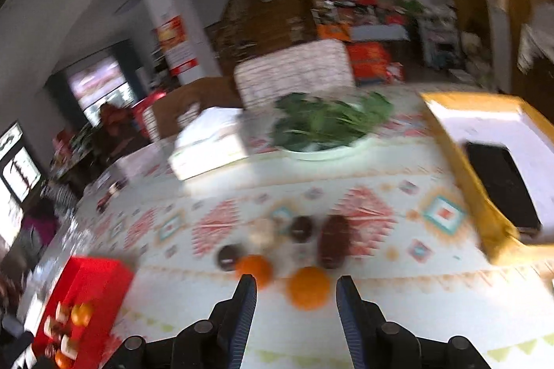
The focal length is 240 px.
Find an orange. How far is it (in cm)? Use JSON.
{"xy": [308, 286], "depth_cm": 18.4}
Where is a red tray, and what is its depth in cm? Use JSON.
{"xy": [100, 281], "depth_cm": 29.9}
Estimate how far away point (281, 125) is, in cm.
37.6
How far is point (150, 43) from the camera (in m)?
4.339
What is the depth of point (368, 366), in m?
0.064
